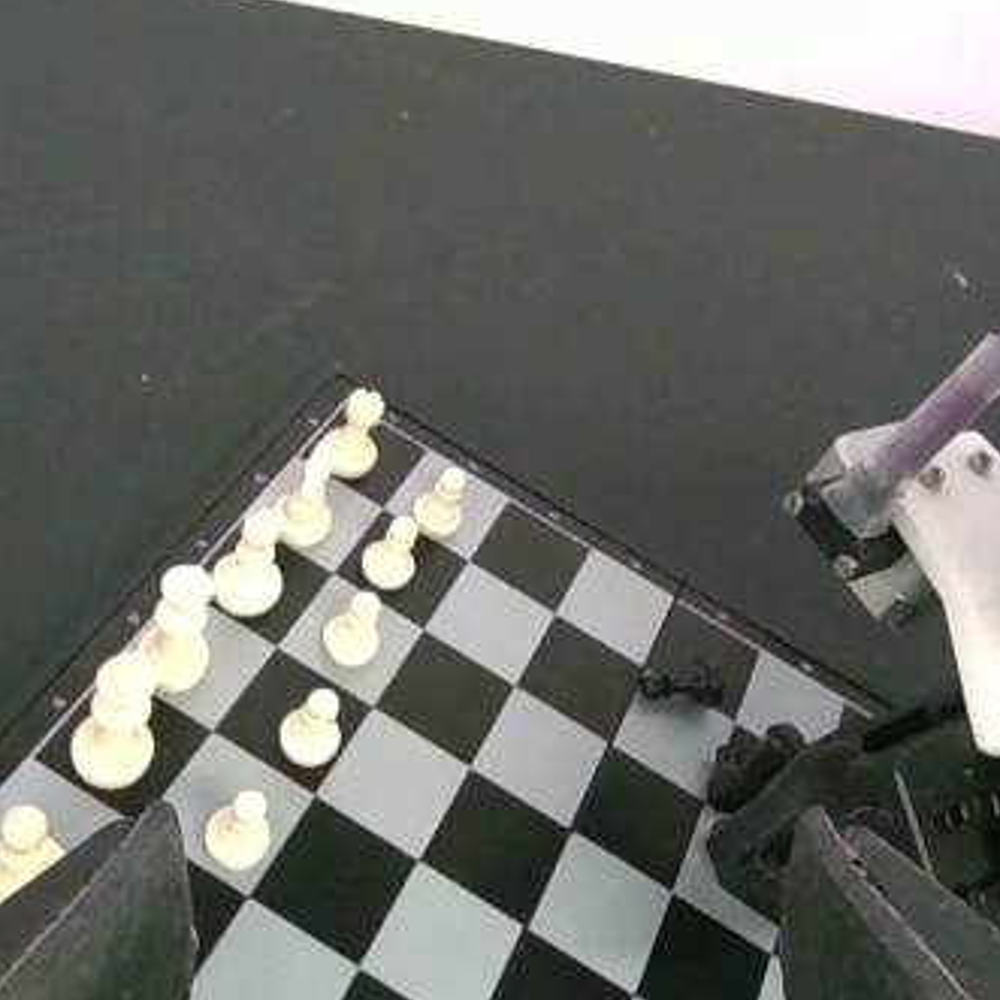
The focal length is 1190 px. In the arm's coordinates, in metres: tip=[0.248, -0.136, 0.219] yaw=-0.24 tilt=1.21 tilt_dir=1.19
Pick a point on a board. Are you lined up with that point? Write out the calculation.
Board: at (484, 977)
Going straight down, the gripper lands: below the image
Error right in the image: about 0.065 m
Error up in the image: about 0.064 m
Image right, in the arm's axes = (cos(yaw), sin(yaw)) = (cos(-0.24), sin(-0.24)) = (0.971, -0.238)
Image up, in the arm's axes = (-sin(yaw), cos(yaw)) = (0.238, 0.971)
Move = error right * image right + error up * image up = 0.065 * (0.971, -0.238) + 0.064 * (0.238, 0.971) = (0.078, 0.047) m
Target = tip + move = (0.248, -0.136) + (0.078, 0.047) = (0.326, -0.089) m
Length of the move = sqrt(0.078^2 + 0.047^2) = 0.091 m
Lined up (within 0.02 m)? 0.091 >= 0.02, so no
